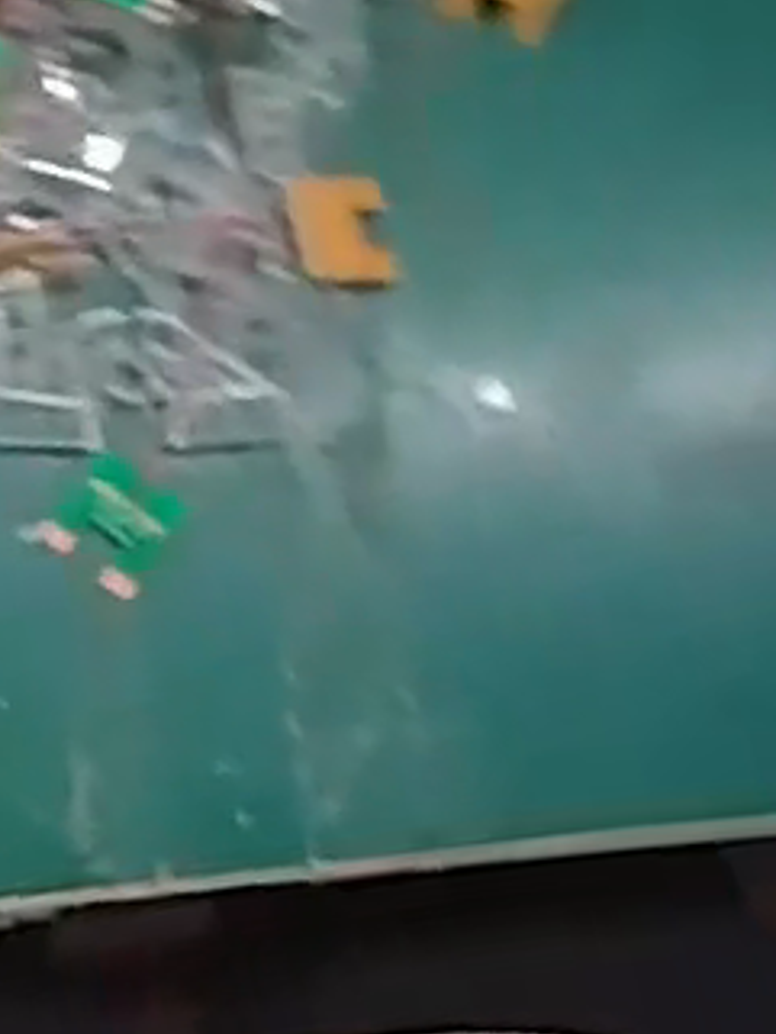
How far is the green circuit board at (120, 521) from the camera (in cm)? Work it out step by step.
Opposite edges: (66, 491), (159, 556)
Real span: about 2.5 cm
Apparent span = sqrt((159 - 66)^2 + (556 - 491)^2) = 113 px
Focal length: about 2000 px
Depth = focal length * real span / apparent span = 2000 * 2.5 / 113 = 44.2 cm
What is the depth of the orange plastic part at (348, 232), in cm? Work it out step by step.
Opposite edges: (284, 207), (386, 207)
Real span: about 2.3 cm
Apparent span = 386 - 284 = 102 px
Depth = focal length * real span / apparent span = 2000 * 2.3 / 102 = 45.1 cm
